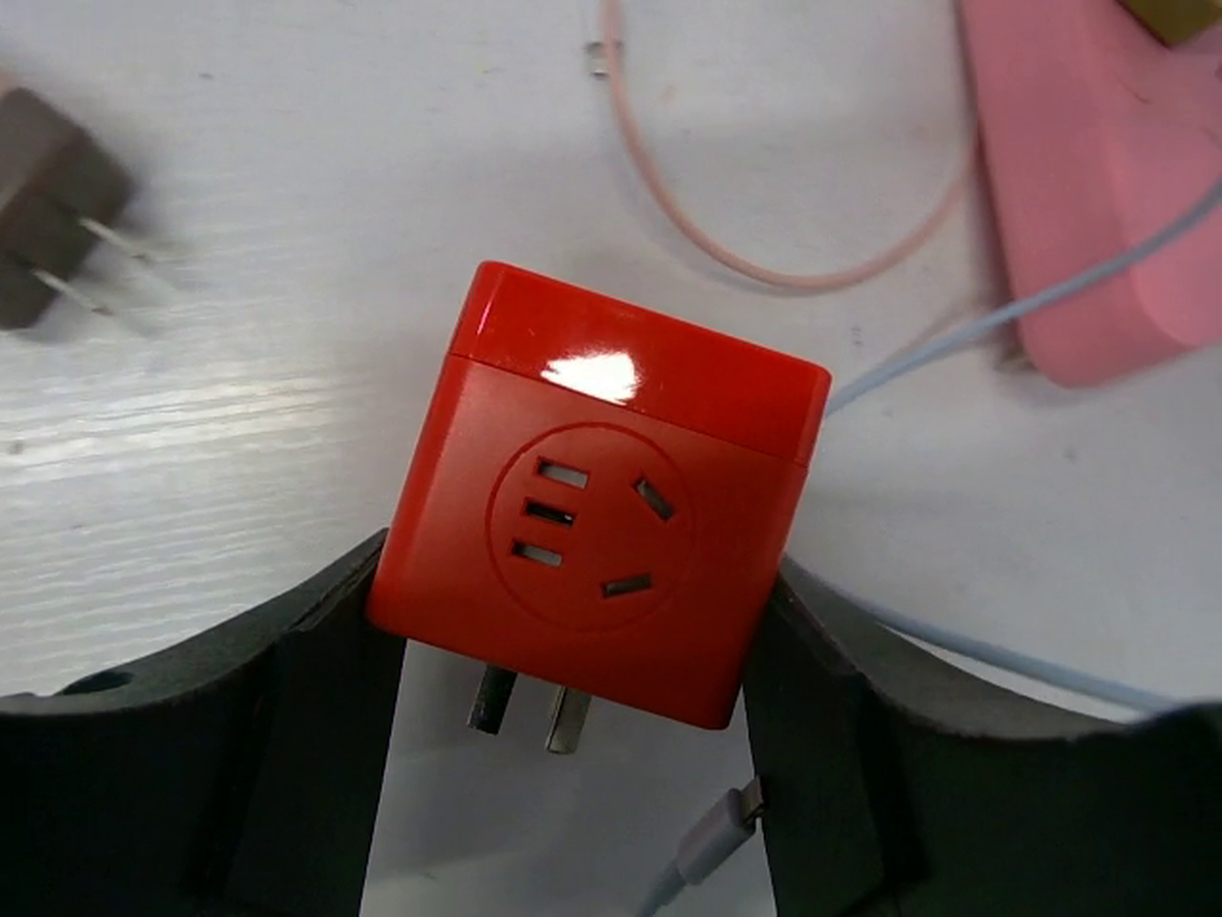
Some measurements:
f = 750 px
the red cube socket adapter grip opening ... 6 centimetres
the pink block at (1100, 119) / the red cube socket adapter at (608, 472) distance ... 15 centimetres
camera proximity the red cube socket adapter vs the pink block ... the red cube socket adapter
